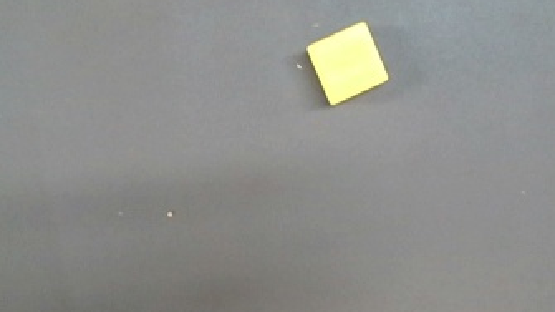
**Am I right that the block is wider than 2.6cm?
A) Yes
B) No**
A)

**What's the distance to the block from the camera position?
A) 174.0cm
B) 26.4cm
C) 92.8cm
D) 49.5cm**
D)

